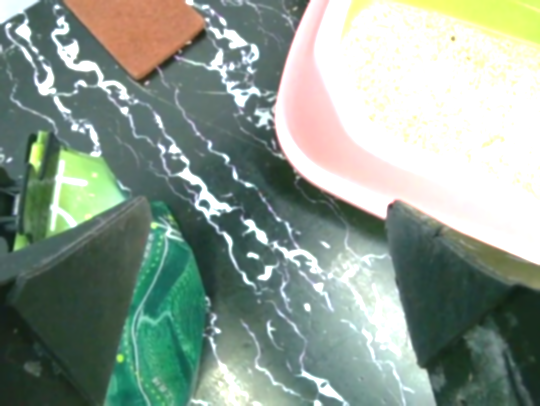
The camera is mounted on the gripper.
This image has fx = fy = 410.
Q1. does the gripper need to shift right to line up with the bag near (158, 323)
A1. no

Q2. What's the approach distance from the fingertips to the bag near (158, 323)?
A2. 1.4 cm

